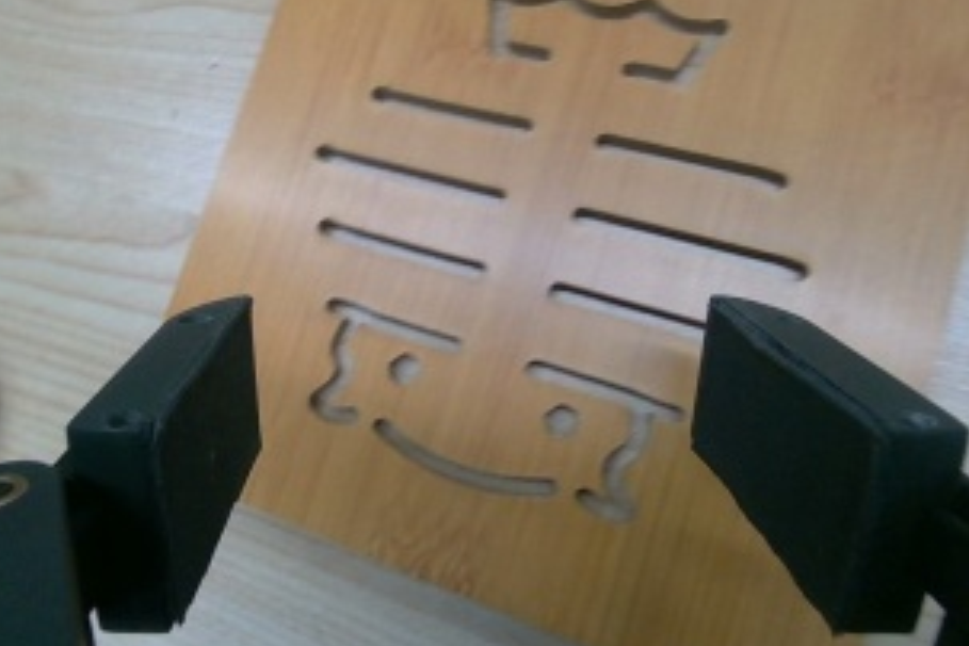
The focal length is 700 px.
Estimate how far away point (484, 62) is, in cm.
14.5
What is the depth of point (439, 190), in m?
0.143
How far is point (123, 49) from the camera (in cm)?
16.9
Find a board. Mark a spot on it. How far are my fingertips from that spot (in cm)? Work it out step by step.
Where the fingertips would meet: at (475, 340), depth ~ 11.2 cm
Board: at (593, 119), depth ~ 13.7 cm
Ahead = object depth - fingertip depth = 13.7 - 11.2 = 2.5 cm
Right of the fingertips ~ 2.5 cm
Down from the fingertips ~ -4.2 cm
Distance = sqrt(ahead**2 + right**2 + down**2) = sqrt(2.5**2 + 2.5**2 + (-4.2)**2) = 5.5 cm
